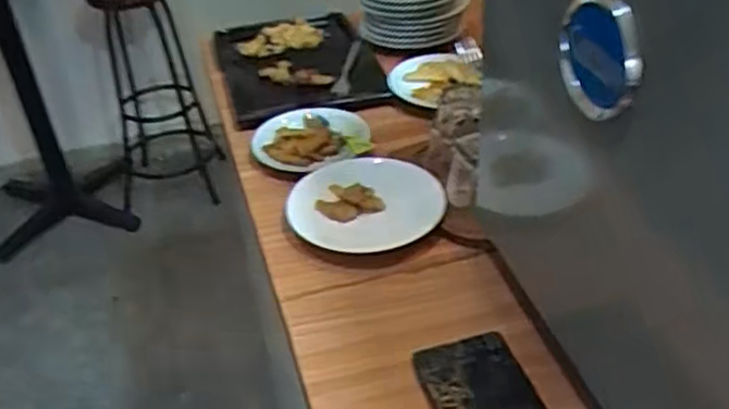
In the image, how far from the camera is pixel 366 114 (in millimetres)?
886

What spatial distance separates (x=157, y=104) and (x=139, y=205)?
39.9 cm

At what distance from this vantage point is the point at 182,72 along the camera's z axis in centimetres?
215.6

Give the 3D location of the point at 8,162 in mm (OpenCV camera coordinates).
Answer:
(-1191, -140, 2415)

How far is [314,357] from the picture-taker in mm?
590

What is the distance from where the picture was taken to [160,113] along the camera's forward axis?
7.477ft

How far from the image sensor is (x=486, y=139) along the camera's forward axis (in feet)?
2.509

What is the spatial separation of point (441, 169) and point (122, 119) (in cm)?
173.0

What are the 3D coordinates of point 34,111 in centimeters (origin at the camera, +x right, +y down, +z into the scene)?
(-100.2, -28.2, 219.3)

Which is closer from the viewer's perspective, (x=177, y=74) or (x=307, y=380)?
(x=307, y=380)

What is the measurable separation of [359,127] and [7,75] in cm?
172.5

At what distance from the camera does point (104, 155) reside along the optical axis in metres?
2.396

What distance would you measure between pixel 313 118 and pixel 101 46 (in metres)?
1.426

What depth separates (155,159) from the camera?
2378 millimetres

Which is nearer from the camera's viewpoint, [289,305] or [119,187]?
[289,305]

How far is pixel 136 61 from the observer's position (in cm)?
213.5

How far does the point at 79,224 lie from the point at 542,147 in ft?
5.835

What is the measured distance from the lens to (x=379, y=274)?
0.657 metres

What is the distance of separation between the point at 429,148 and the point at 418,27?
33.1 cm

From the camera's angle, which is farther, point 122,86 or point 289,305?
point 122,86

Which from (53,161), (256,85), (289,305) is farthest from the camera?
(53,161)

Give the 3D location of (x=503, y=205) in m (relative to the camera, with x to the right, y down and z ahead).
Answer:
(0.143, 0.001, 0.743)

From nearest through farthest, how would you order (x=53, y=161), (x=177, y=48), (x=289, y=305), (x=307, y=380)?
(x=307, y=380), (x=289, y=305), (x=177, y=48), (x=53, y=161)
